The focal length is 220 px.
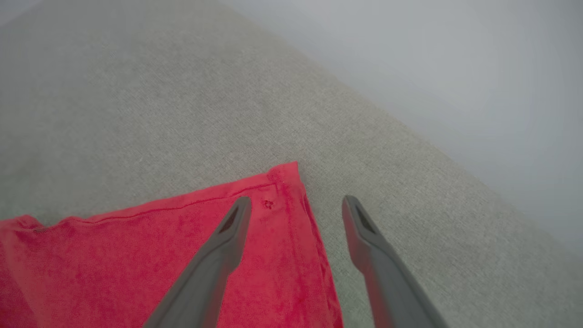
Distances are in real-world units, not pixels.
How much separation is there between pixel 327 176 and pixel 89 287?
8.37 inches

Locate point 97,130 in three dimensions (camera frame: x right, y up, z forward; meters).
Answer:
(-0.199, 0.034, 0.226)

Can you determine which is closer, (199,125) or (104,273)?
(104,273)

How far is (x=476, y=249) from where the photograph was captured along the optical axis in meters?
0.193

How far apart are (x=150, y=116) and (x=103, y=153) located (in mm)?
56

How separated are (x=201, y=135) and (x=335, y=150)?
13.4 centimetres

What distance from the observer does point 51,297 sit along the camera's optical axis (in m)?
0.165

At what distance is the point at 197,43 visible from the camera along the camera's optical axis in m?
0.283

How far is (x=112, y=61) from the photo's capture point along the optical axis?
26.8cm

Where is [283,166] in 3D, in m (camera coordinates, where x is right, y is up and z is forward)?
(-0.007, -0.002, 0.210)

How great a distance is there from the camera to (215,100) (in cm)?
24.3

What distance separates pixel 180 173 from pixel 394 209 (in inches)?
7.76

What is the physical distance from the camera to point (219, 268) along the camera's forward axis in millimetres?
70

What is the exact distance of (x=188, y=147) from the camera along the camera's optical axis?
21.8cm

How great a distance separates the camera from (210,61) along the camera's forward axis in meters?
0.269

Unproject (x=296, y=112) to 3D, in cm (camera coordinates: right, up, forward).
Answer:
(0.5, 5.5, 24.0)

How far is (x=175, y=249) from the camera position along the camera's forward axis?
0.592 ft

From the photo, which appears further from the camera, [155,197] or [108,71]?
[108,71]

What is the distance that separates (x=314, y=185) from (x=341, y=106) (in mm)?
100

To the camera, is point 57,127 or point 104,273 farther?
point 57,127
